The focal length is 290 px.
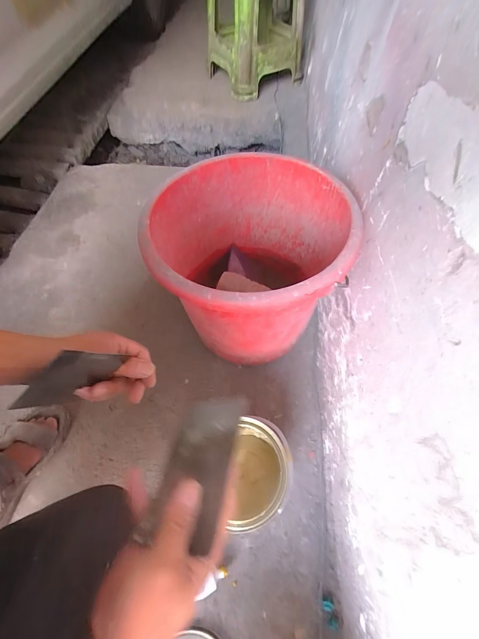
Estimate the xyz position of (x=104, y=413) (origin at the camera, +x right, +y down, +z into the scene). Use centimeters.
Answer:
(-30.9, 21.6, 65.3)

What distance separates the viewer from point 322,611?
18.12 inches

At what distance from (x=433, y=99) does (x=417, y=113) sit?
3.3 centimetres

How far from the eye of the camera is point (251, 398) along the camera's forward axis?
0.665 metres

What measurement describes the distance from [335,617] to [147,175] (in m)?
1.289

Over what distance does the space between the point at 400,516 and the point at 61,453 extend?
640 millimetres

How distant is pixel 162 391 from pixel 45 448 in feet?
0.824

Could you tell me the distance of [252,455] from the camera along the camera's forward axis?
1.953ft

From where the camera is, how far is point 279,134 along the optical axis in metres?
1.308

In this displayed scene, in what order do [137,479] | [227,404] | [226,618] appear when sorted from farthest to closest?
[226,618]
[227,404]
[137,479]

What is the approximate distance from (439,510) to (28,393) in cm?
42.8

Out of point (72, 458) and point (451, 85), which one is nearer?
point (451, 85)

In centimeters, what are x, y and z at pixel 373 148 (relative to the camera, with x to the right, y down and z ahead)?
(24.5, -31.2, 52.2)

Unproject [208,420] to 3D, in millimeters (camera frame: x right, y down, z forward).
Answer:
(-33, 106, 300)

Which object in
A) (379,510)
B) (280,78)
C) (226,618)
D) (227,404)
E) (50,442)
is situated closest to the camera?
(227,404)

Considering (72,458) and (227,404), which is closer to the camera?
(227,404)

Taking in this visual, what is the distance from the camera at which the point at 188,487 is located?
9.34 inches

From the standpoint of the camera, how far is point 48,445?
0.581 m

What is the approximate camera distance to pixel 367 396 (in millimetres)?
430

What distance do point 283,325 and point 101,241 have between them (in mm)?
678

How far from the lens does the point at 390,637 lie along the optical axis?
32.9 centimetres

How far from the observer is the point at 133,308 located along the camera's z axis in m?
0.805
